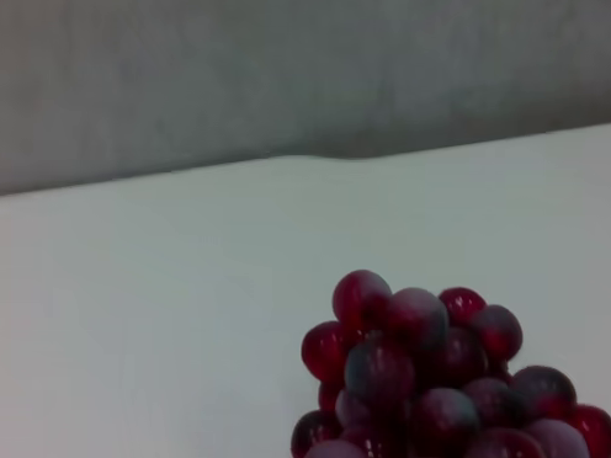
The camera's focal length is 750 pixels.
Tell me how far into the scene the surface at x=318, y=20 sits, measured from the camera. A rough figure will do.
469 millimetres
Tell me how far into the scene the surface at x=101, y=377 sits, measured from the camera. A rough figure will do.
323 millimetres
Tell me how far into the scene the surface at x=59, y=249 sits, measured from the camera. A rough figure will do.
422 millimetres
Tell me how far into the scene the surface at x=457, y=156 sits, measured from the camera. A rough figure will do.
483 millimetres
